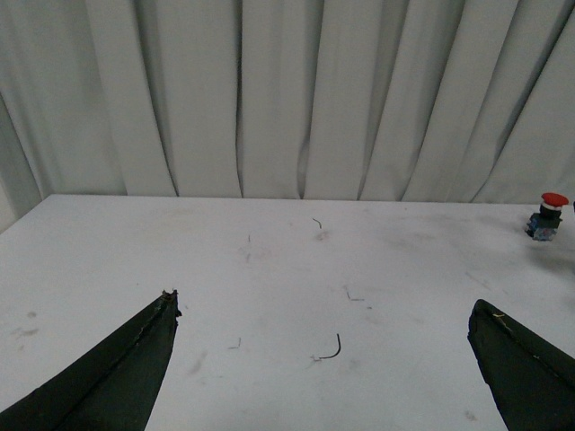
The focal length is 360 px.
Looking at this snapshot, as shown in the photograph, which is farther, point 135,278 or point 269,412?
point 135,278

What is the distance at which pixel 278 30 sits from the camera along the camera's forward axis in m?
0.51

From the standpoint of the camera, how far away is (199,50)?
0.53 m

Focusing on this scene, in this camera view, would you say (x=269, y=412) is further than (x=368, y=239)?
No

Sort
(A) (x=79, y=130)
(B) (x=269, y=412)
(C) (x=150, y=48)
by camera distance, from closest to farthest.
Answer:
(B) (x=269, y=412)
(C) (x=150, y=48)
(A) (x=79, y=130)

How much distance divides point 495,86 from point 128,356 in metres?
0.66

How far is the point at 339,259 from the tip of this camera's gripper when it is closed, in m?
0.45

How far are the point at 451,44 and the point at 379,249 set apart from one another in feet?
1.11

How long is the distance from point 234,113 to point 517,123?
1.576 feet

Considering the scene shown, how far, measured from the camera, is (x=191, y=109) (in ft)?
1.91

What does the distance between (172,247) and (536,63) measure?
2.093ft

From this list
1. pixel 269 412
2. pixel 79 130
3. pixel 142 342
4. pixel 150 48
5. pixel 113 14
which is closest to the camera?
pixel 142 342

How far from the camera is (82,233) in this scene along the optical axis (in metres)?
0.58

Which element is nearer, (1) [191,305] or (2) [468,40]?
(1) [191,305]

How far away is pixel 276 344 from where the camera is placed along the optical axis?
1.324ft

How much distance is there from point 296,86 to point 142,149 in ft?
0.94

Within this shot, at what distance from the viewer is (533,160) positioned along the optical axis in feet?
2.13

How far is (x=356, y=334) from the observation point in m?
0.42

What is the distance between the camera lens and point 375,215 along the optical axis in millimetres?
663

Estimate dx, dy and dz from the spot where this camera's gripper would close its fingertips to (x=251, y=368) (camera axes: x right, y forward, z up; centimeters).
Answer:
(-4.8, 27.3, -13.4)

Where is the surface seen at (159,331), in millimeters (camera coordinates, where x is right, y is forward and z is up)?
(-31, 87, -27)

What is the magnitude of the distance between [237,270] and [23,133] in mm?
441

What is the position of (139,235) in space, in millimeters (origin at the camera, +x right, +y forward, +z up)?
(-241, 579, -25)

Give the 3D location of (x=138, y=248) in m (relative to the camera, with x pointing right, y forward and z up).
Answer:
(-0.231, 0.552, -0.043)

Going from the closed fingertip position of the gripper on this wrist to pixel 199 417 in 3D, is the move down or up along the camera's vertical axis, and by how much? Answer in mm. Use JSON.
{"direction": "down", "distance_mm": 160}

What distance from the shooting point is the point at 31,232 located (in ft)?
1.90

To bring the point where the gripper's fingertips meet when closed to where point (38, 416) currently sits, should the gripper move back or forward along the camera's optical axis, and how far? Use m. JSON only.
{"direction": "back", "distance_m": 0.043}
